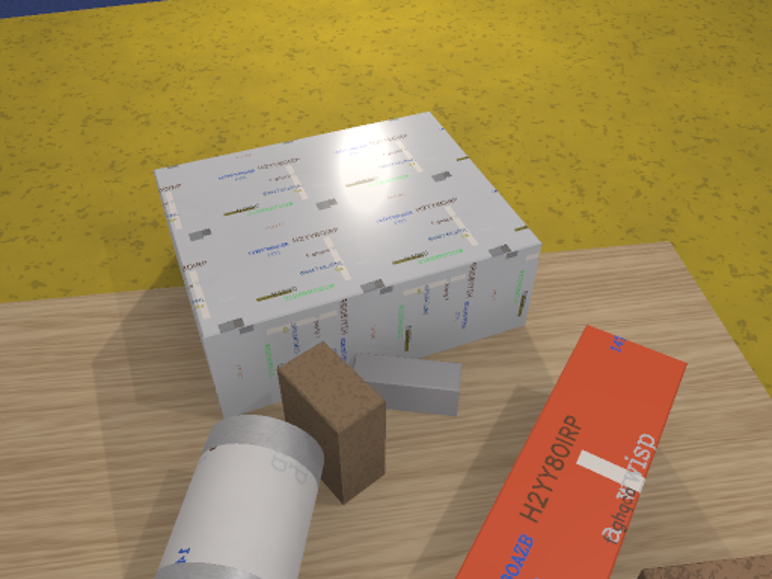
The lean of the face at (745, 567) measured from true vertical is 89°.
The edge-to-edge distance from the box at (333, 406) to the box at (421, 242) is 0.7 inches.
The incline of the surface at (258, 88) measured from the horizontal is 0°.
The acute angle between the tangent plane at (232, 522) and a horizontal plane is 6°.
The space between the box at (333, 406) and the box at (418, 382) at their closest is 0.5 inches.
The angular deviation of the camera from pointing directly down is 46°.
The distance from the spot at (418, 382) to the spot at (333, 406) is 2.7 inches.
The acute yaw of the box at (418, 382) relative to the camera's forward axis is 83°.
